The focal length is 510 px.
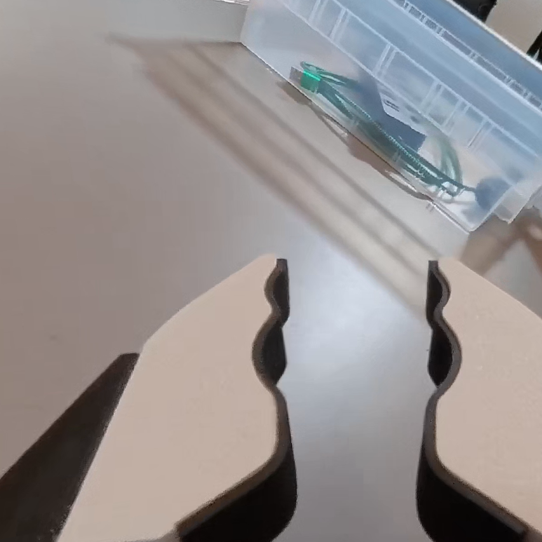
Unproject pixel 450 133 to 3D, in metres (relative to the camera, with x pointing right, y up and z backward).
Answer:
(0.138, 0.103, -0.369)

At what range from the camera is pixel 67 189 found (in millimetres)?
252

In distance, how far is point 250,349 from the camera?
9.5cm

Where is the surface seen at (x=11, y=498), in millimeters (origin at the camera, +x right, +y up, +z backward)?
(-33, -30, -74)

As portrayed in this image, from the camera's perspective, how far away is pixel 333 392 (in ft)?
0.715

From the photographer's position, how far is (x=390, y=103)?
39.4 centimetres

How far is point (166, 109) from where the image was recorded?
0.338 m

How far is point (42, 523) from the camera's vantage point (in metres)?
0.070

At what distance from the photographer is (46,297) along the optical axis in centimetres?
20.6

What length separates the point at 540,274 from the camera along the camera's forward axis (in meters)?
0.380

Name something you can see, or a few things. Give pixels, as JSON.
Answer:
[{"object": "green cable", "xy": [389, 138]}]
